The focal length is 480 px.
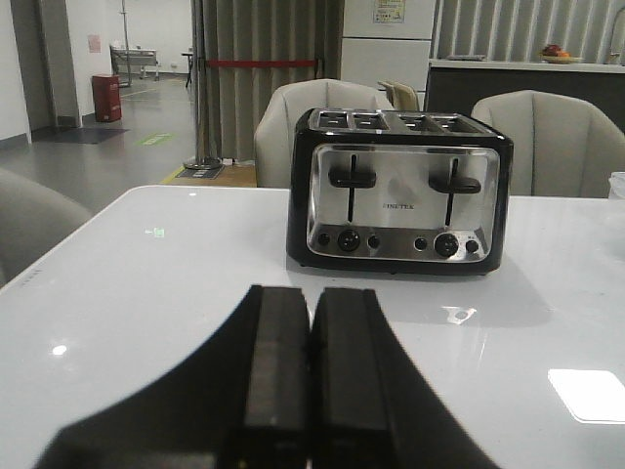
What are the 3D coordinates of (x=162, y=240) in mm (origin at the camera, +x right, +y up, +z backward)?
(-213, -40, -678)

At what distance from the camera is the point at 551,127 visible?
138.6 centimetres

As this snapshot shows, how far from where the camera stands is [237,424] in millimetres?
67

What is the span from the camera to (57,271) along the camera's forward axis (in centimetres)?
58.0

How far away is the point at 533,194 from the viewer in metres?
1.401

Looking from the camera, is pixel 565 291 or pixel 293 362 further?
pixel 565 291

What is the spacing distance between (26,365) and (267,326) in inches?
16.07

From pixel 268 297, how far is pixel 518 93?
4.886 feet

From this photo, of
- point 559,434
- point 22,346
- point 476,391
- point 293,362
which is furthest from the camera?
point 22,346

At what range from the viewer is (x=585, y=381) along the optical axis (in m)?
0.416

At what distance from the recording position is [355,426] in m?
0.070

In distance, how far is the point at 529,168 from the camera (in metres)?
1.400

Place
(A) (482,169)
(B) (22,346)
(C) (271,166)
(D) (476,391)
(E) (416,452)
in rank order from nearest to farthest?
(E) (416,452)
(D) (476,391)
(B) (22,346)
(A) (482,169)
(C) (271,166)

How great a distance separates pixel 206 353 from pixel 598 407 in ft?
1.349

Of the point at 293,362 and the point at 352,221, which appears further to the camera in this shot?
the point at 352,221

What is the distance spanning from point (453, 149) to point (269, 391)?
19.61 inches

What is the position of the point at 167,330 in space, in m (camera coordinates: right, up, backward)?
(-0.142, -0.115, -0.469)

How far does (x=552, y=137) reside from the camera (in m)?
1.384

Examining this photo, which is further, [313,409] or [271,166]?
[271,166]

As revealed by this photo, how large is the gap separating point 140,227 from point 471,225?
475mm

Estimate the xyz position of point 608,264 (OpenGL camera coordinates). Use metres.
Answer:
(0.400, -0.070, -0.654)

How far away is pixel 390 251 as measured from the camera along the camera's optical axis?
57.3 cm

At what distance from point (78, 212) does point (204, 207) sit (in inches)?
7.57
